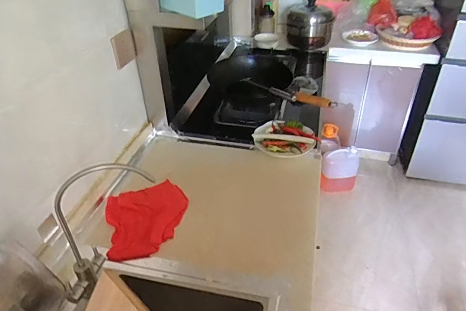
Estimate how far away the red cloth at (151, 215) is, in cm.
88.9
